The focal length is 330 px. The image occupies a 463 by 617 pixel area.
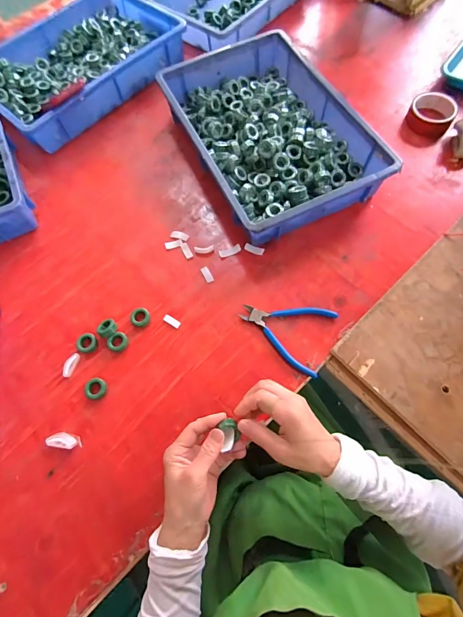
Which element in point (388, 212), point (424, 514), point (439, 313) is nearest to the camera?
point (424, 514)

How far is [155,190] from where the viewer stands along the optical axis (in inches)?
25.27

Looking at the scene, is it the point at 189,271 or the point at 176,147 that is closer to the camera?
the point at 189,271

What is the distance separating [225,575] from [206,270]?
439mm

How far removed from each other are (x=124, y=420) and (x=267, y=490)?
9.23 inches

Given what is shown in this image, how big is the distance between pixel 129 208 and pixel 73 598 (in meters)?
0.591

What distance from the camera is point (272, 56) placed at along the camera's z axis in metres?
0.715

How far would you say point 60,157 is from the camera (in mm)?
708

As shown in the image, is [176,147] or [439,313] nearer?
[439,313]

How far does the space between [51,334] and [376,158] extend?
63.5cm

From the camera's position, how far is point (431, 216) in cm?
58.5

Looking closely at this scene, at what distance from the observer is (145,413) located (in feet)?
1.596

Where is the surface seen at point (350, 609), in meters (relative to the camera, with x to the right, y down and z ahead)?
(0.110, 0.278, 0.307)

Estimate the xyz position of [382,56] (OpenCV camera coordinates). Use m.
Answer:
(0.361, -0.603, 0.771)

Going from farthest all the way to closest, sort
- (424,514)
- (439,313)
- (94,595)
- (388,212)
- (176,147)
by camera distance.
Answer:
(176,147), (388,212), (439,313), (94,595), (424,514)

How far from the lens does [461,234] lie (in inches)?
21.81

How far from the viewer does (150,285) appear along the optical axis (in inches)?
22.45

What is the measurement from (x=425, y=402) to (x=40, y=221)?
0.738 meters

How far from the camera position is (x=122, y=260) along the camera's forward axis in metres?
0.590

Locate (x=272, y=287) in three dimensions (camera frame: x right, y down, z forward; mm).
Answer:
(70, -36, 554)

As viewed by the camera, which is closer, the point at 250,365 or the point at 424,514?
the point at 424,514

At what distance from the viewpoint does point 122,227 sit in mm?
615

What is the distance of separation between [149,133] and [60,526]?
718mm
